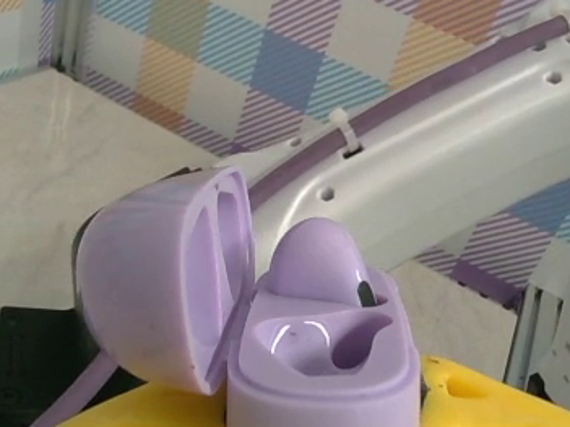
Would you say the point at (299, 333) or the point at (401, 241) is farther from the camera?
point at (401, 241)
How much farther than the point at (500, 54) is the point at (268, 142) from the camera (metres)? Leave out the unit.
0.657
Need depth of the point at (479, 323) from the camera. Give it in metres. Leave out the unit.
0.713
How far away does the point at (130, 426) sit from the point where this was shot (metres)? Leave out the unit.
0.078
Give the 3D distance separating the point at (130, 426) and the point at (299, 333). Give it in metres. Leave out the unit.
0.022
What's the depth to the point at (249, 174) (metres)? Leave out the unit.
0.240
